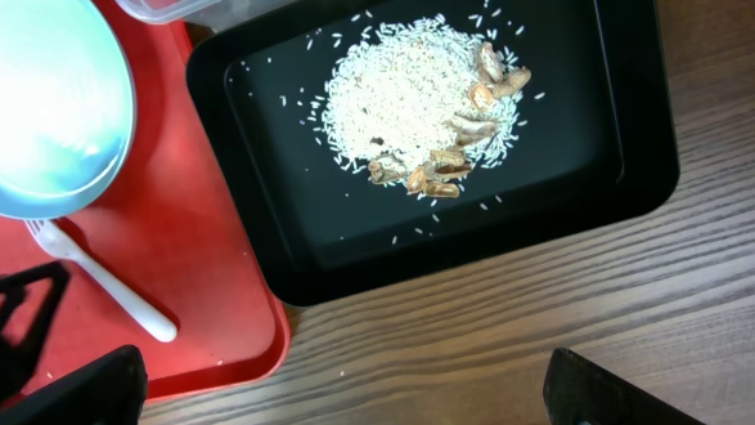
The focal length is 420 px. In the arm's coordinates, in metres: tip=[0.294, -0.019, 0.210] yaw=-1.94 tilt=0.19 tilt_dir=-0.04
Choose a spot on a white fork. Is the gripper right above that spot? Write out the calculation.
White fork: pixel (58, 245)
Going straight down, the gripper lands at: (365, 190)
Error right in the picture ≈ -0.246 m
Error up in the picture ≈ -0.050 m
Picture right, in the arm's axes = (cos(yaw), sin(yaw)) = (cos(-1.94), sin(-1.94)) = (-0.361, -0.933)
Picture up, in the arm's axes = (-sin(yaw), cos(yaw)) = (0.933, -0.361)
Move = error right × picture right + error up × picture up = -0.246 × (-0.361, -0.933) + (-0.050) × (0.933, -0.361) = (0.042, 0.248) m
Target = tip + move = (0.294, -0.019) + (0.042, 0.248) = (0.336, 0.229) m
Length of the move = √(0.042² + 0.248²) = 0.252 m
Lined up (within 0.02 m)? 0.252 ≥ 0.02, so no
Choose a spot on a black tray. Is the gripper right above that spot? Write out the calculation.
Black tray: pixel (589, 171)
Going straight down, the gripper lands at: (365, 190)
Error right in the picture ≈ 0.155 m
Error up in the picture ≈ 0.016 m
Picture right, in the arm's axes = (cos(yaw), sin(yaw)) = (cos(-1.94), sin(-1.94)) = (-0.361, -0.933)
Picture up, in the arm's axes = (-sin(yaw), cos(yaw)) = (0.933, -0.361)
Move = error right × picture right + error up × picture up = 0.155 × (-0.361, -0.933) + 0.016 × (0.933, -0.361) = (-0.041, -0.150) m
Target = tip + move = (0.294, -0.019) + (-0.041, -0.150) = (0.253, -0.169) m
Length of the move = √((-0.041)² + (-0.150)²) = 0.156 m
Lined up (within 0.02 m)? 0.156 ≥ 0.02, so no
